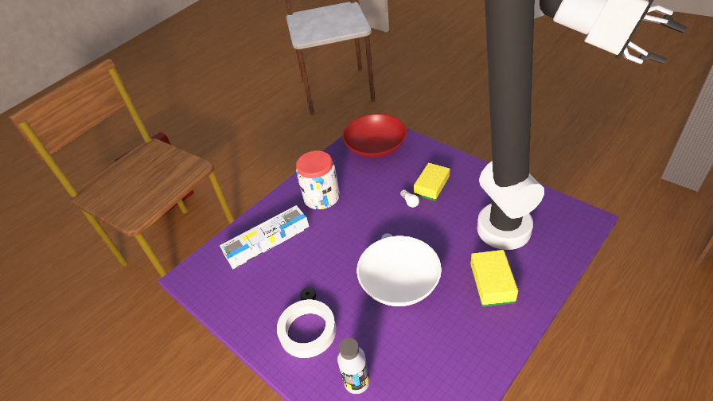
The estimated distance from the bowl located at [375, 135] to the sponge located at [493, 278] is 0.55 metres.
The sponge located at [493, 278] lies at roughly 0.91 metres from the camera.
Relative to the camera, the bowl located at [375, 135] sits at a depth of 1.31 metres.
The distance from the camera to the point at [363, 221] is 1.10 metres.
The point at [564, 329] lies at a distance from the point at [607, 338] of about 0.15 metres.
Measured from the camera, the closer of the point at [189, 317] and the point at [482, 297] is the point at [482, 297].
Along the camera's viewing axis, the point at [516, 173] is 0.88 metres out.
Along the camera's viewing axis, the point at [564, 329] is 1.83 metres out.
